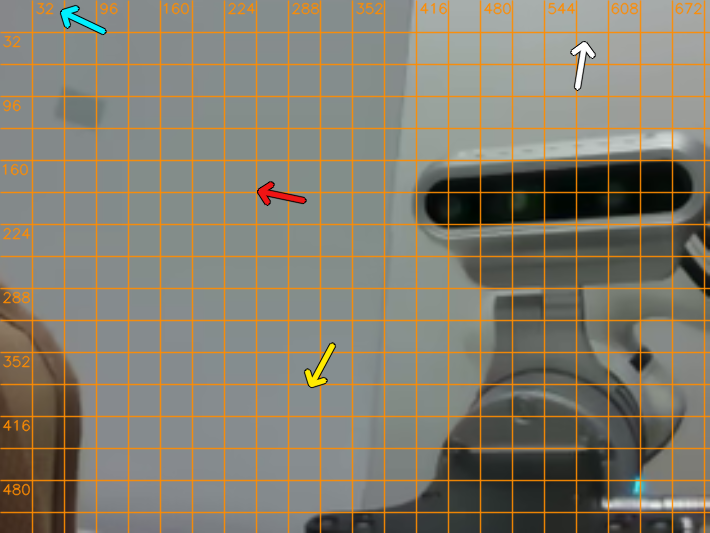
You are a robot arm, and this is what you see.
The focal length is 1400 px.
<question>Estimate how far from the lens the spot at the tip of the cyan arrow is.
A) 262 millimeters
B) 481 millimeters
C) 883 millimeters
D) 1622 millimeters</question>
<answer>C</answer>
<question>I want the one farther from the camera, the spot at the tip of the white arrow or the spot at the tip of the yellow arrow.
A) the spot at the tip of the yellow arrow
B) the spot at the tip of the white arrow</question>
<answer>B</answer>
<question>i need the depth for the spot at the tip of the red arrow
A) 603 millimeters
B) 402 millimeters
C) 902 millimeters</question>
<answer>C</answer>
